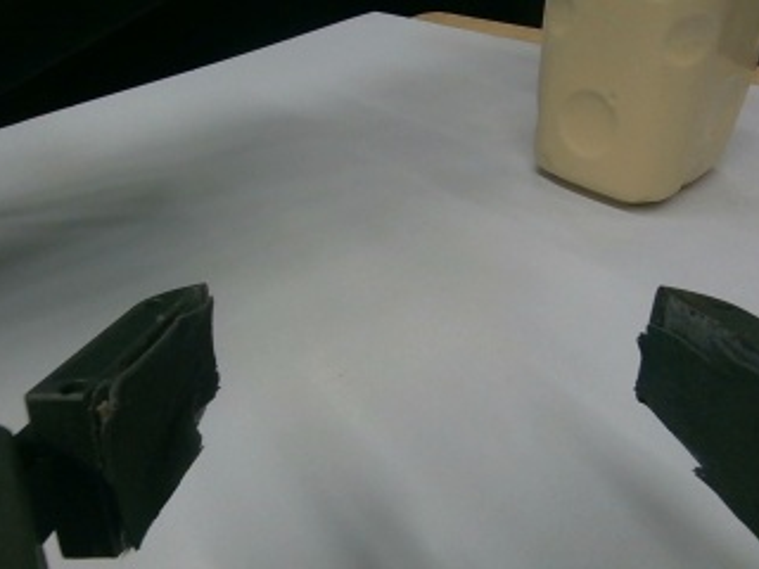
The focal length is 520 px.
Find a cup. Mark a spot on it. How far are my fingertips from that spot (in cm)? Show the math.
Where the fingertips would meet: at (414, 314), depth ≈ 11.2 cm
Cup: at (648, 60), depth ≈ 21.7 cm
Ahead = object depth - fingertip depth = 21.7 - 11.2 = 10.5 cm
Right of the fingertips ≈ 10.8 cm
Down from the fingertips ≈ -10.1 cm
Straight-line distance = √(ahead² + right² + down²) = √(10.5² + 10.8² + (-10.1)²) = 18.1 cm
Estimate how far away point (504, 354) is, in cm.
20.4
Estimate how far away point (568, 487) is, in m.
0.160
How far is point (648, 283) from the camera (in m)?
0.224
